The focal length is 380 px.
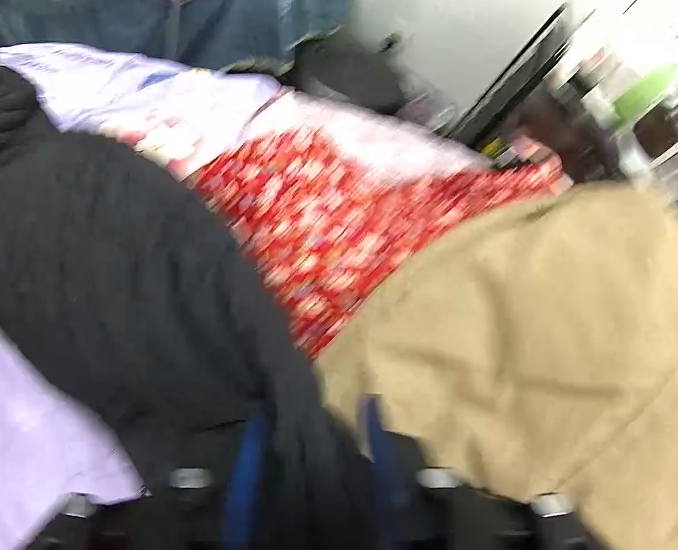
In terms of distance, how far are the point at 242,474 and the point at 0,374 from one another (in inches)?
12.54

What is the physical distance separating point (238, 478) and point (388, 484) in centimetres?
3.3

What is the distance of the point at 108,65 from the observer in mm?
383

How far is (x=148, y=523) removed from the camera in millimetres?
55

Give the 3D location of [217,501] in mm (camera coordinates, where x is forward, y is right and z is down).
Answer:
(68, -25, 47)

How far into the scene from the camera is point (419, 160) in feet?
1.317

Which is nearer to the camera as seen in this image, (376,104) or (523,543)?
(523,543)

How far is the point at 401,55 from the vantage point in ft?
3.529

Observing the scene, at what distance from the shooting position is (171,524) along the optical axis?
0.056 m

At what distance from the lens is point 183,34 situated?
0.620 meters

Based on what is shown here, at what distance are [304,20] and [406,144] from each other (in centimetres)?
58.2

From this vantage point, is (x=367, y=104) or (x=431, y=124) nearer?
(x=367, y=104)

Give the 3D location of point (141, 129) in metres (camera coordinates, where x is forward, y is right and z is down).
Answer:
(0.342, -0.200, -0.155)

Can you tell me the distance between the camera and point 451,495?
6.9 centimetres

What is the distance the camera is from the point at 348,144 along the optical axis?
1.271 ft

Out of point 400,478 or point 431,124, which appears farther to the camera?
point 431,124

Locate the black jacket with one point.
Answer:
(78, 251)

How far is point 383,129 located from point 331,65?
0.526 m
